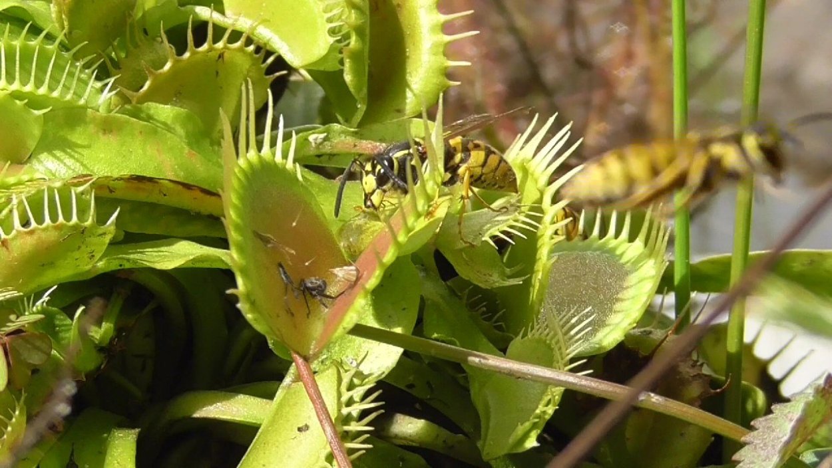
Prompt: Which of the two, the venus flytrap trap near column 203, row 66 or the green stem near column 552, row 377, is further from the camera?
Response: The venus flytrap trap.

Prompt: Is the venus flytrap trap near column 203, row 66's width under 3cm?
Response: Yes.

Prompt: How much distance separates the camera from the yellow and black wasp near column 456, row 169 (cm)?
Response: Approximately 12cm.

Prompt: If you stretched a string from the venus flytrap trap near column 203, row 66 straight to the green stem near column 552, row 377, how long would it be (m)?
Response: Approximately 0.04m.

